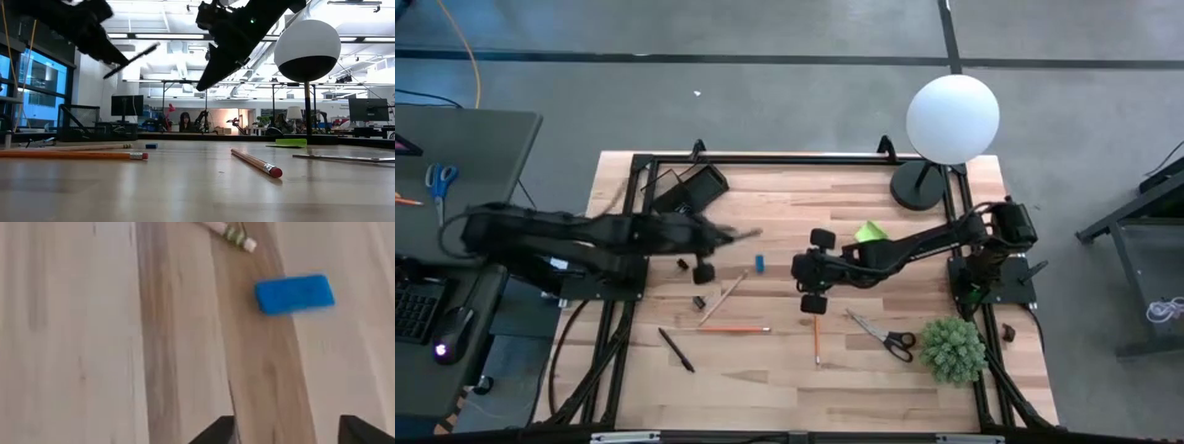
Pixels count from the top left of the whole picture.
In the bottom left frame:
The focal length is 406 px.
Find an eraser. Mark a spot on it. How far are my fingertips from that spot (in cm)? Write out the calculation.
Where the fingertips would meet: at (295, 429), depth ~ 10.9 cm
Eraser: at (296, 291), depth ~ 24.2 cm
Ahead = object depth - fingertip depth = 24.2 - 10.9 = 13.3 cm
Right of the fingertips ~ 1.4 cm
Down from the fingertips ~ -6.0 cm
Straight-line distance = sqrt(ahead**2 + right**2 + down**2) = sqrt(13.3**2 + 1.4**2 + (-6.0)**2) = 14.7 cm
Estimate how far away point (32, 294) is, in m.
0.213
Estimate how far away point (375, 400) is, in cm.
23.5
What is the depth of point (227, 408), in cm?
21.4
